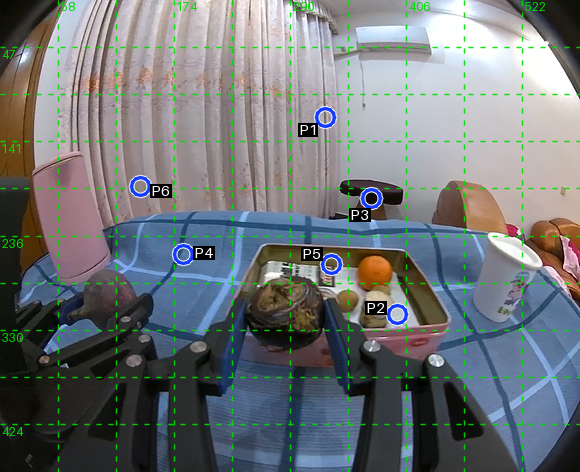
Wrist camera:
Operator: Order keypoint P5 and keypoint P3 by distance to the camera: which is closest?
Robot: keypoint P5
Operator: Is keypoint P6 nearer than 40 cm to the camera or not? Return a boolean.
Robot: false
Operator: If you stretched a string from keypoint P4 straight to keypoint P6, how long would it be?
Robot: 81.8 cm
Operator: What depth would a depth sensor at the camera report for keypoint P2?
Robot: 22.4 cm
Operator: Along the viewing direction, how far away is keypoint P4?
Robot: 33.7 cm
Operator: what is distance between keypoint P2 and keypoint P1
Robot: 225.6 cm
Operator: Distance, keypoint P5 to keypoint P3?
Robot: 176.9 cm
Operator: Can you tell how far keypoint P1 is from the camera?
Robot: 195.5 cm
